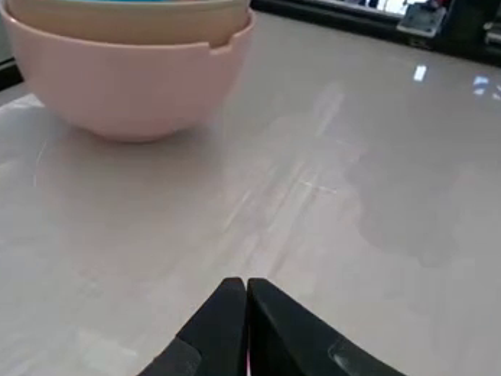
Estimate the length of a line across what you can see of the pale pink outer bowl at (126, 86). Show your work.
Physical size ≈ 15.2 cm
Edge pixels: (17, 65), (235, 80)
Size in the image = √((235 − 17)² + (80 − 65)²) = 219 px
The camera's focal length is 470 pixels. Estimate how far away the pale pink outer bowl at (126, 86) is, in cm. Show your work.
Depth = focal length × physical size ÷ size in the image = 470 × 15.2 ÷ 219 = 32.6 cm
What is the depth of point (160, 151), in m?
0.379
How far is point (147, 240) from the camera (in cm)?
29.6
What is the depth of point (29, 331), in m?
0.234
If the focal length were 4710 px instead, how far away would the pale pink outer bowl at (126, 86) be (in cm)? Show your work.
Depth = focal length × physical size ÷ size in the image = 4710 × 15.2 ÷ 219 = 326.9 cm
